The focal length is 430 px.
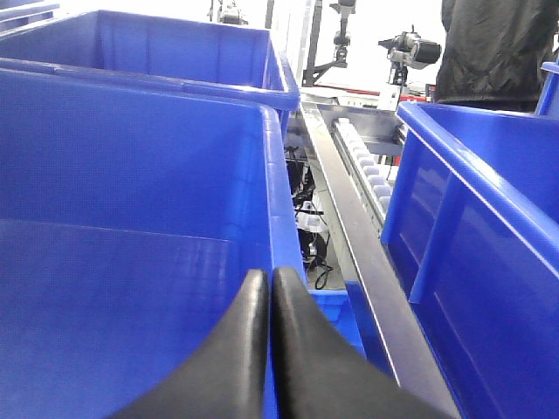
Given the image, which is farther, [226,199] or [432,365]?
[226,199]

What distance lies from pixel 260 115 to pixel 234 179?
0.072 meters

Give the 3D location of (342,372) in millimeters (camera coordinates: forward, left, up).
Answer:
(69, -12, -29)

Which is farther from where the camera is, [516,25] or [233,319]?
[516,25]

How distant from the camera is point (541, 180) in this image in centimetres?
50.9

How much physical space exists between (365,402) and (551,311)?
0.242m

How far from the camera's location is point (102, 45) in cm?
82.6

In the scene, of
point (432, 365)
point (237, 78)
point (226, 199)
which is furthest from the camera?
point (237, 78)

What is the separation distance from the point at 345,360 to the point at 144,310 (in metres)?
0.328

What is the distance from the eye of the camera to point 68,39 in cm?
67.0

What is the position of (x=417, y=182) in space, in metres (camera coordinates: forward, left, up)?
(0.437, -0.151, 0.009)

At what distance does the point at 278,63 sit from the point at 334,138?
39.1cm

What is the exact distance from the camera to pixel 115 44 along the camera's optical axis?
83.2 centimetres

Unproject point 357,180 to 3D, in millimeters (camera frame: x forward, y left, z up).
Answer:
(742, -153, 18)

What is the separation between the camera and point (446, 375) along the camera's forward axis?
356 millimetres

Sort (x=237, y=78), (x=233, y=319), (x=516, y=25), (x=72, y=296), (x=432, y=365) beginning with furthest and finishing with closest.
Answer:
1. (x=516, y=25)
2. (x=237, y=78)
3. (x=72, y=296)
4. (x=432, y=365)
5. (x=233, y=319)

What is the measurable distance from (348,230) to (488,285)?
6.94 inches

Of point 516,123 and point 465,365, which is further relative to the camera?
point 516,123

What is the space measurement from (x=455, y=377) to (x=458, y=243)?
0.349 feet

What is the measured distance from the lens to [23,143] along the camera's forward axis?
417mm

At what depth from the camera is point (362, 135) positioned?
101.4cm

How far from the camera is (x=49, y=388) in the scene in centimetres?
29.6

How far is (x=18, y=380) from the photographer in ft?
0.983
